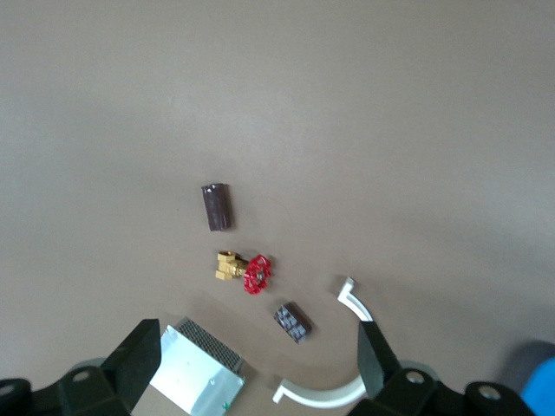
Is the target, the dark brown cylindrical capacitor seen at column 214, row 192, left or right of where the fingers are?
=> Left
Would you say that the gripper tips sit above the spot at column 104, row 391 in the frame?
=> Yes
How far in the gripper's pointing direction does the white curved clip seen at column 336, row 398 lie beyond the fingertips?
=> 25.4 cm
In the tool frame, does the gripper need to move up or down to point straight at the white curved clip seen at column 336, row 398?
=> Down
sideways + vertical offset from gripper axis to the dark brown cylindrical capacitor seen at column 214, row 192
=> Left by 7.6 cm, then up by 6.2 cm
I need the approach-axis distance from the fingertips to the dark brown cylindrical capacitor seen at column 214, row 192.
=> 28.2 cm
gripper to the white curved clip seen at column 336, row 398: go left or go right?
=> Right
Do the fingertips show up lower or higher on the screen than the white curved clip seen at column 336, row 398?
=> Higher
